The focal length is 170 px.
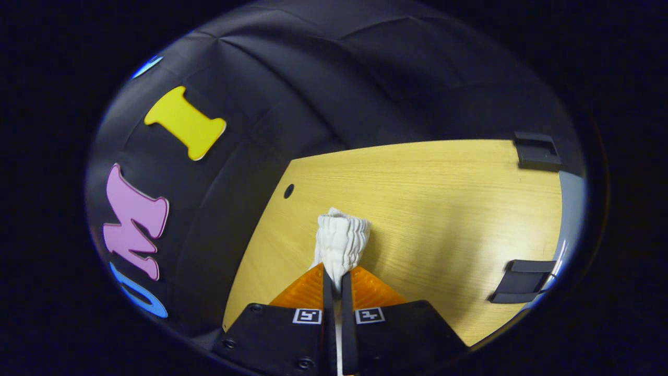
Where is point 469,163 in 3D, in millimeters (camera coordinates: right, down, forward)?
(150, -36, 139)

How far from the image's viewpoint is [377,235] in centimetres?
18.4

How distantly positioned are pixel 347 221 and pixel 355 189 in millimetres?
133

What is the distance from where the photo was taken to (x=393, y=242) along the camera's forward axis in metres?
0.17

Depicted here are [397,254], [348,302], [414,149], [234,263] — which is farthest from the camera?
[234,263]

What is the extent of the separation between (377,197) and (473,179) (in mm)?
124

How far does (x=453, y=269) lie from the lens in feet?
0.34

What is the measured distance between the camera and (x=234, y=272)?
427 millimetres

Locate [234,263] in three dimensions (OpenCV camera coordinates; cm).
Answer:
(-33.1, 26.6, 43.2)

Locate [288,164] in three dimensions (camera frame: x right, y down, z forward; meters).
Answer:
(-0.160, -0.108, 0.556)

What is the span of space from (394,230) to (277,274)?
0.24 metres

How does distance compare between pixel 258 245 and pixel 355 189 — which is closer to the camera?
pixel 355 189

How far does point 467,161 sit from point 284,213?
1.220 ft

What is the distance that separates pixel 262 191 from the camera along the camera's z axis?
0.50m

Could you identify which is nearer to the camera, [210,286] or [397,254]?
[397,254]

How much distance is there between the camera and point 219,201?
40.3 cm

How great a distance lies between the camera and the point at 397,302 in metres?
0.07

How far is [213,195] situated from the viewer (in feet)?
1.27

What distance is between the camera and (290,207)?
374 millimetres

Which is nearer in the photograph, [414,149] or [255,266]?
[414,149]

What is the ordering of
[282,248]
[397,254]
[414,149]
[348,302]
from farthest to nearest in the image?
[282,248], [414,149], [397,254], [348,302]

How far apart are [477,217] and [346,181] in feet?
0.68

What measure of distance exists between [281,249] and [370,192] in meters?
0.22
